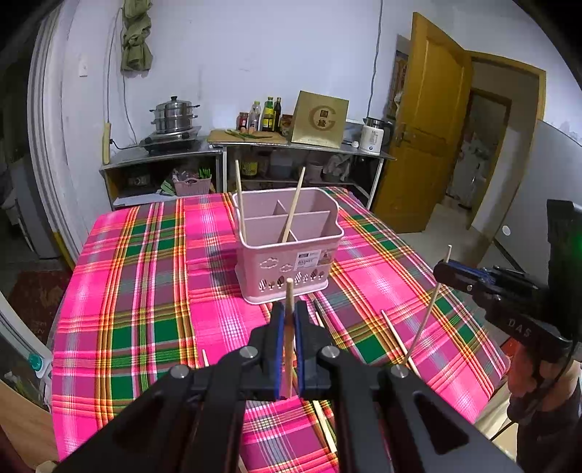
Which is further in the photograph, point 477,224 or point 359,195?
point 477,224

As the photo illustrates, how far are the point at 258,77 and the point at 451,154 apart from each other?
5.824 ft

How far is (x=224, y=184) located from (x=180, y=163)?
12.04 inches

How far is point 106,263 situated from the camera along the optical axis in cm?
34.3

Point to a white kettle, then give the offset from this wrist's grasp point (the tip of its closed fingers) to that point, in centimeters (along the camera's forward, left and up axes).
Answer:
[372, 138], offset (107.4, -53.1, 73.3)

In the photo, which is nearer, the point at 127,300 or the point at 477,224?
the point at 127,300

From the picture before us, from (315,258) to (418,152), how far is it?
1663mm

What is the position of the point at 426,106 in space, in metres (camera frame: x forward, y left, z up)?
(1.166, -1.033, 1.072)

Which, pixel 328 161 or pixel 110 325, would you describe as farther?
pixel 328 161

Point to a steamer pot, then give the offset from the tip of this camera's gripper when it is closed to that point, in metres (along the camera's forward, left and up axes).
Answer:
(174, 116), offset (0.844, 0.634, 0.784)

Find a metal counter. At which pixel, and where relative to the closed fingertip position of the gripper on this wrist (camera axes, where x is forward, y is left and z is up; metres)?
[163,156], offset (0.823, 0.639, 0.518)

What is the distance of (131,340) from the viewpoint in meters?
0.244

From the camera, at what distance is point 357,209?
0.625 metres

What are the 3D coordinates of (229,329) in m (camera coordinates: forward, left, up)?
(0.292, 0.081, -0.111)

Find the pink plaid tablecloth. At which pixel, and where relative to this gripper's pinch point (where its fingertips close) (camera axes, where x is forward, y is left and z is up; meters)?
[145, 291], offset (0.185, 0.238, -0.034)

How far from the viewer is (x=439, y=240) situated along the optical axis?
6.497ft

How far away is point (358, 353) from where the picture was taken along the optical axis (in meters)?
0.283

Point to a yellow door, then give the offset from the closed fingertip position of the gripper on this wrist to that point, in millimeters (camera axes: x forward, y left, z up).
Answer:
(429,127), offset (1162, -1110, 992)

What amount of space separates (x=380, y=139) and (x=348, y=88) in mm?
572

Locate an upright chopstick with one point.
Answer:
(288,349)

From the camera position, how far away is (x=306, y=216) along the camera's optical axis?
327 millimetres

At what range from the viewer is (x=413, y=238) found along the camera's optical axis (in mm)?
1931

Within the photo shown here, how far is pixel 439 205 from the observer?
2881 millimetres
